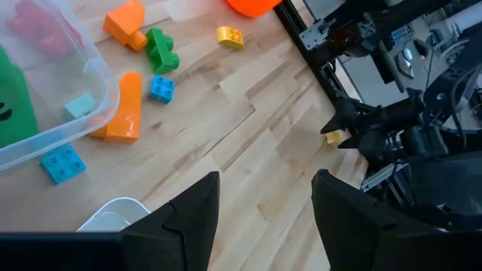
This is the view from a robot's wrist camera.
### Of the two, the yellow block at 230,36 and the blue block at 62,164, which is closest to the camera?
The blue block

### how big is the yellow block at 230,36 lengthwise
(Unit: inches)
Approx. 2.1 inches

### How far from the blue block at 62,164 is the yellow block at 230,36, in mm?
Approx. 369 millimetres

